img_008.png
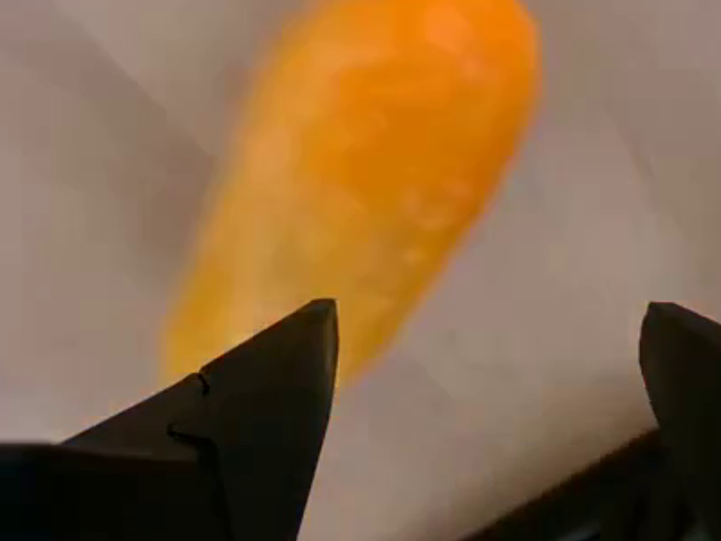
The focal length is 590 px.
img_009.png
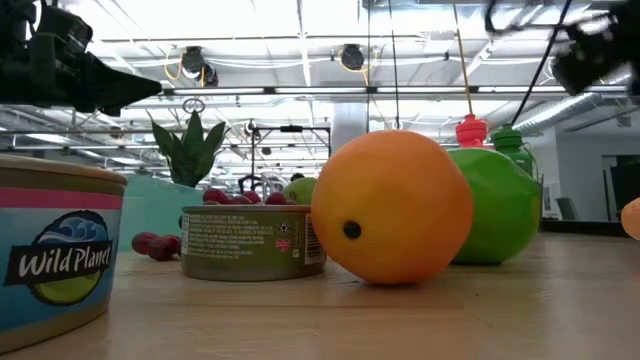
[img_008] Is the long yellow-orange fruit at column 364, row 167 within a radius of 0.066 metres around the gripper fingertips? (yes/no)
Yes.
